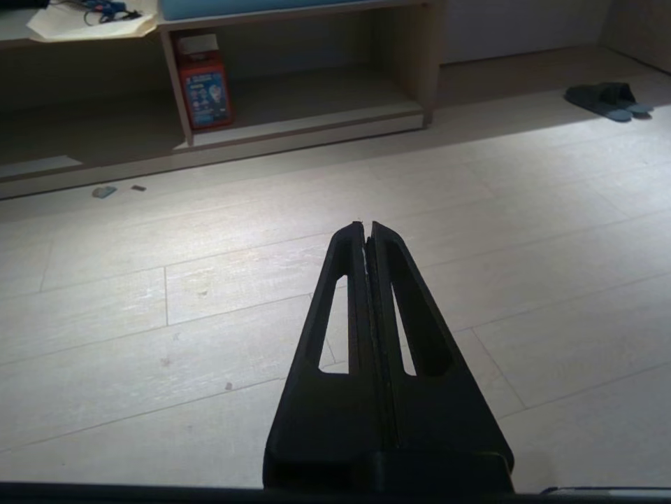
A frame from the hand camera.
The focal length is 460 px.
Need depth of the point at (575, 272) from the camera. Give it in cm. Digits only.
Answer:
107.2
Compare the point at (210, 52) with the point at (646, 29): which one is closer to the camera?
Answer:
point at (210, 52)
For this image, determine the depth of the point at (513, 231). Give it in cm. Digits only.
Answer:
118.9
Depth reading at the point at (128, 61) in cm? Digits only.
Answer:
160.6
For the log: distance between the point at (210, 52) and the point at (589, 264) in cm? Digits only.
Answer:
125.3
